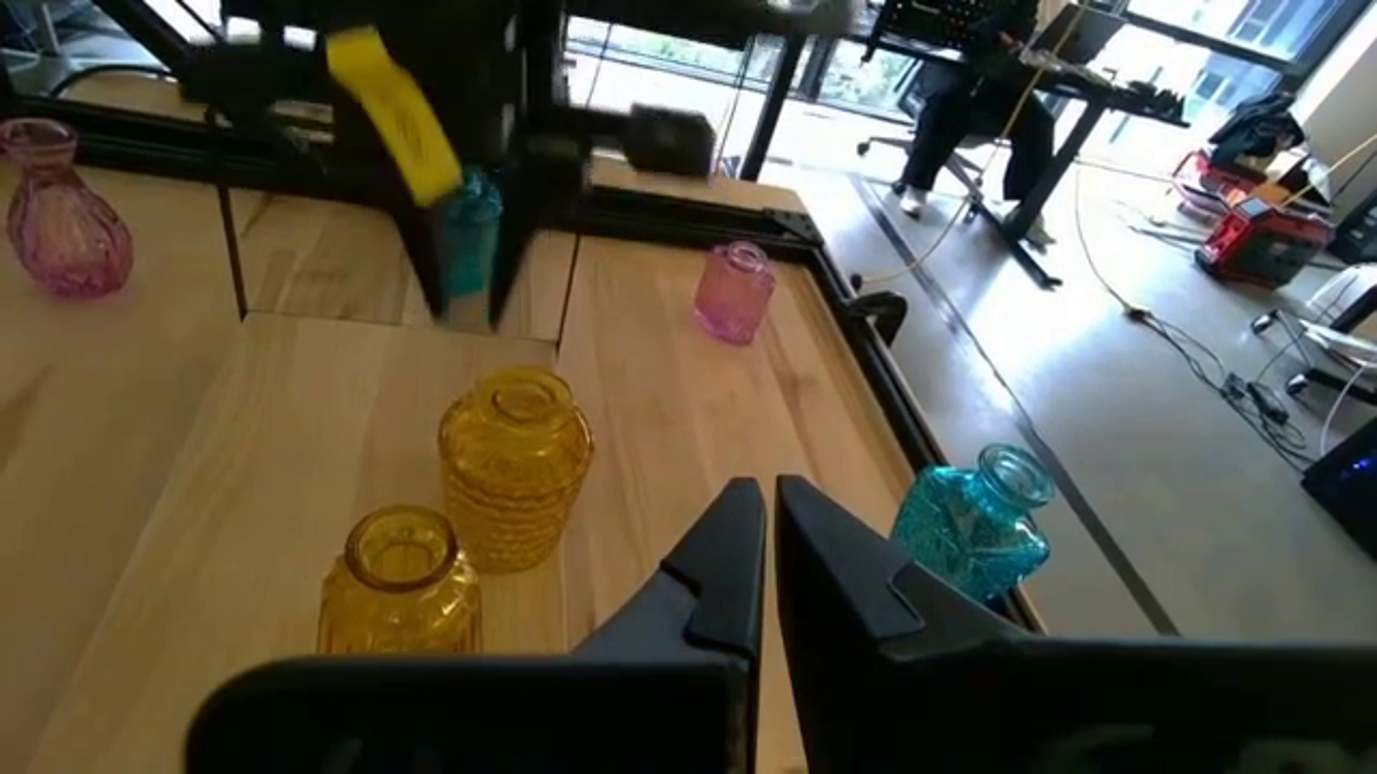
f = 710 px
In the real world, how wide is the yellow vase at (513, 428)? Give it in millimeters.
65 millimeters
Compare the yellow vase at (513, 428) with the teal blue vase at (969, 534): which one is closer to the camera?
The yellow vase
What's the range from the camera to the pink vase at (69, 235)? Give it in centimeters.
44.0 centimeters
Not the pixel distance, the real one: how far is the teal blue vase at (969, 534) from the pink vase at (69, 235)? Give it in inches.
23.2 inches
